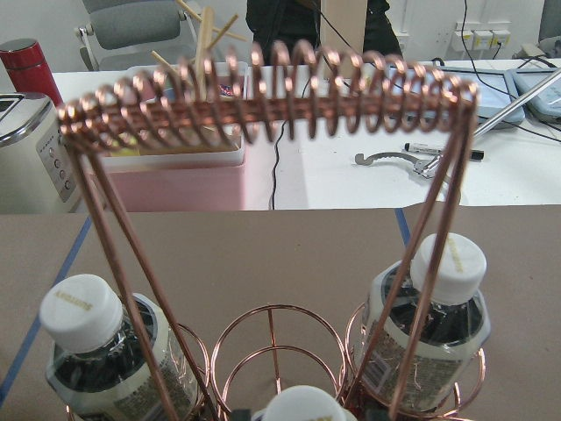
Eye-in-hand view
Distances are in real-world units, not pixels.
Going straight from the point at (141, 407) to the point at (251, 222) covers 33.1 centimeters.
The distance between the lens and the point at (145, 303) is 21.5 centimeters.
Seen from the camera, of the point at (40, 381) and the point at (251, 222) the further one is the point at (251, 222).
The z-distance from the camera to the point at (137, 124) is 8.3 centimeters.
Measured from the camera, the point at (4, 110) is 58.6 centimeters away.
